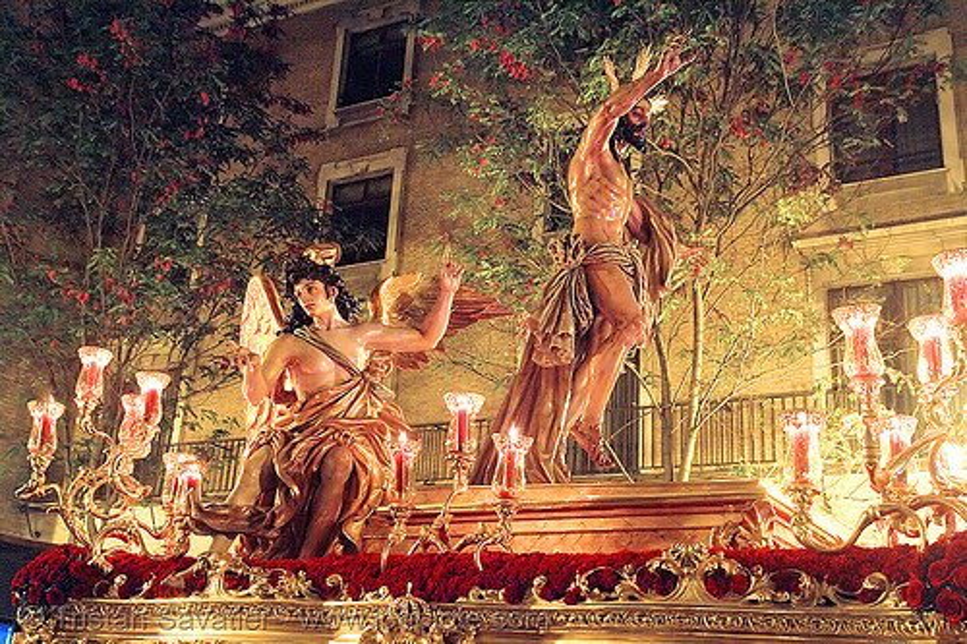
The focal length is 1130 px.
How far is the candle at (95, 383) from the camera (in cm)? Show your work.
Edge pixels: (96, 346), (91, 410)
Actual size ~ 30.2 cm
Size in pixels = sqrt((96 - 91)**2 + (410 - 346)**2) = 64 px
Depth = focal length * actual size / size in pixels = 1130 * 30.2 / 64 = 533.2 cm
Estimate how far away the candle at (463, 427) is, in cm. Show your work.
Edge pixels: (463, 407), (463, 452)
Actual size ~ 17.5 cm
Size in pixels = 452 - 407 = 45 px
Depth = focal length * actual size / size in pixels = 1130 * 17.5 / 45 = 439.4 cm
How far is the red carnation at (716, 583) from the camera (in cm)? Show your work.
Edge pixels: (719, 567), (719, 599)
Actual size ~ 10.1 cm
Size in pixels = 599 - 567 = 32 px
Depth = focal length * actual size / size in pixels = 1130 * 10.1 / 32 = 356.7 cm
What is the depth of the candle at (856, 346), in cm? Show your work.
Edge pixels: (855, 303), (859, 380)
Actual size ~ 28.4 cm
Size in pixels = sqrt((859 - 855)**2 + (380 - 303)**2) = 77 px
Depth = focal length * actual size / size in pixels = 1130 * 28.4 / 77 = 416.8 cm
